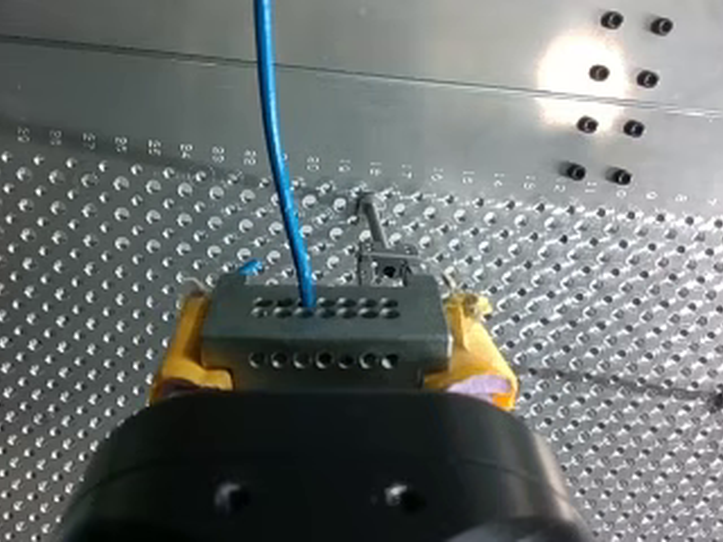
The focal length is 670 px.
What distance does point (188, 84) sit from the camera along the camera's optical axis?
16.02 inches

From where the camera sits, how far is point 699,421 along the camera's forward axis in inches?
20.60

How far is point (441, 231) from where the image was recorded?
45.5 centimetres

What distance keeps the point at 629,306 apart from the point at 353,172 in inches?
8.48

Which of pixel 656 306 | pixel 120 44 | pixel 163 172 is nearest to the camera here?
pixel 120 44

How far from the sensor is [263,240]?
450mm

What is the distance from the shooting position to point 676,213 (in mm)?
460

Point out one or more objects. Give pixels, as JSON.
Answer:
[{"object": "grey connector", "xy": [321, 324]}, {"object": "blue cable", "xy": [274, 145]}]

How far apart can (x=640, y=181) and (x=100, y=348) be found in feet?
1.249

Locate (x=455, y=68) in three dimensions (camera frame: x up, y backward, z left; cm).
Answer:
(12.2, -41.6, -5.6)

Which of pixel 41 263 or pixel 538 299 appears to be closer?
pixel 41 263

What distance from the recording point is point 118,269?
0.448 m

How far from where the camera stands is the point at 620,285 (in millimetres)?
477

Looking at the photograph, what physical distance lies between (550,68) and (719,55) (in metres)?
0.103

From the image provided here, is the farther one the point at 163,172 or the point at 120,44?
the point at 163,172

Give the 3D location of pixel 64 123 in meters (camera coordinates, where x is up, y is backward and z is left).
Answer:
(0.091, -0.409, 0.183)

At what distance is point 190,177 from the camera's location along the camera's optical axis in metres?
0.427

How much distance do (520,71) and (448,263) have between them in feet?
0.423
